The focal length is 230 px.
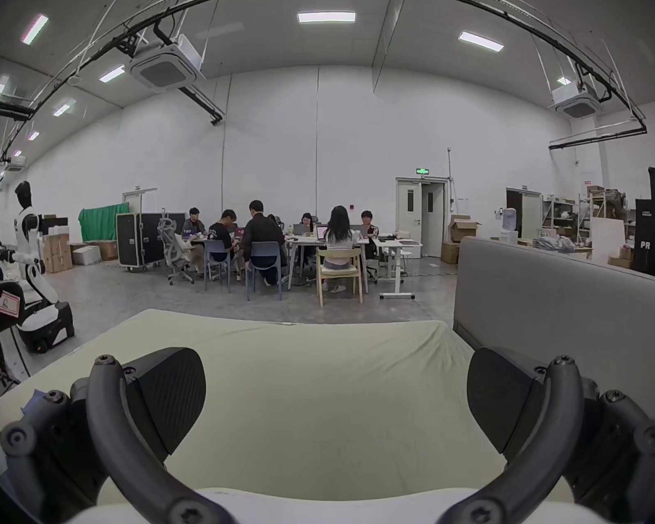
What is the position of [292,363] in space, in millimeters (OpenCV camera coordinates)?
(-154, 441, 957)

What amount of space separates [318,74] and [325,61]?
456mm

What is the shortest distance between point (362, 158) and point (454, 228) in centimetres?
302.0

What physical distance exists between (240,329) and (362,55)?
688.3 cm

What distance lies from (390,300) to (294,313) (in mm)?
1342

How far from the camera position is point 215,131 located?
5492 mm

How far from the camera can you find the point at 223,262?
3433 millimetres

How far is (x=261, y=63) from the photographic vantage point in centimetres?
479.9

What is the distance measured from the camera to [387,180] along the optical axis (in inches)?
225.04

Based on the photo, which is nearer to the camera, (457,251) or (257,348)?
(257,348)

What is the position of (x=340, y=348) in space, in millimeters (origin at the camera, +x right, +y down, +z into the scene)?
(61, 416, 1085)

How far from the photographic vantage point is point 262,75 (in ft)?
16.876

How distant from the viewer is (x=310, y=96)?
528.9 centimetres

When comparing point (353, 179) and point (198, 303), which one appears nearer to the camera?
point (198, 303)

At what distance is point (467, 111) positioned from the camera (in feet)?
17.075

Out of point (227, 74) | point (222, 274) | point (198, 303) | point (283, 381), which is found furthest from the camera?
point (227, 74)

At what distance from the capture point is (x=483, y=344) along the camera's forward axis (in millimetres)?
891

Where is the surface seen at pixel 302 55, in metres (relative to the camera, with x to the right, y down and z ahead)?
(-0.717, -5.426, 4.587)

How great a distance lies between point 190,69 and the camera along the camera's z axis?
2.240m

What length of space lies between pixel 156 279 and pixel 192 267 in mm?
806

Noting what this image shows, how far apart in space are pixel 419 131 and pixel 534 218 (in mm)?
5166

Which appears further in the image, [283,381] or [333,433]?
[283,381]

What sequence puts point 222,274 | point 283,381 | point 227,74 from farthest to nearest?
point 227,74 → point 222,274 → point 283,381
